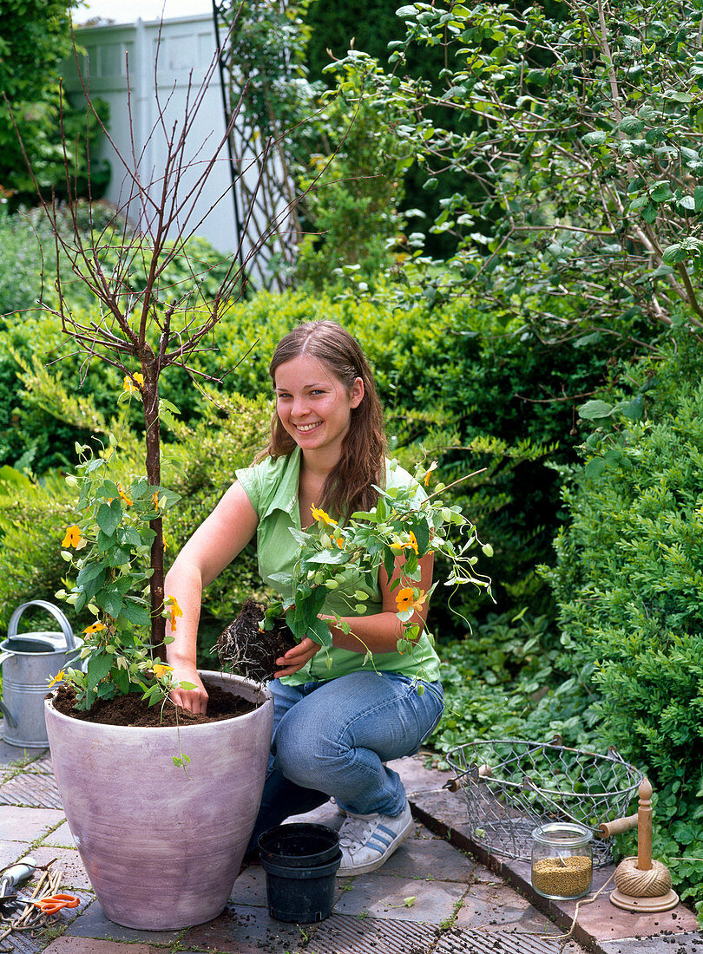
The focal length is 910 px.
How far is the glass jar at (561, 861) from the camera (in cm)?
218.2
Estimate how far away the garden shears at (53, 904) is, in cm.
214.6
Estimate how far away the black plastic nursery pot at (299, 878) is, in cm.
211.5
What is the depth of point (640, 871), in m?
2.12
